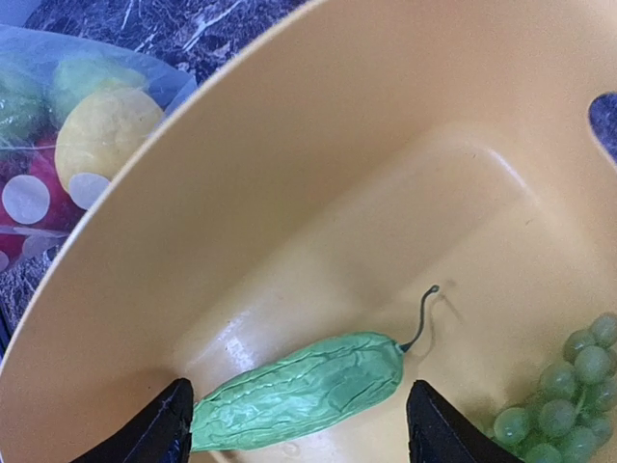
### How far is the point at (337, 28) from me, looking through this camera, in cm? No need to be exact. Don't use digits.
Seven centimetres.

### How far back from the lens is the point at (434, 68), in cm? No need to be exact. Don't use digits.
Ten centimetres.

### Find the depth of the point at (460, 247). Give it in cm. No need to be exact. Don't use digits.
Sixteen centimetres.

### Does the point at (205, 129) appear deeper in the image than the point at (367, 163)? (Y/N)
N.

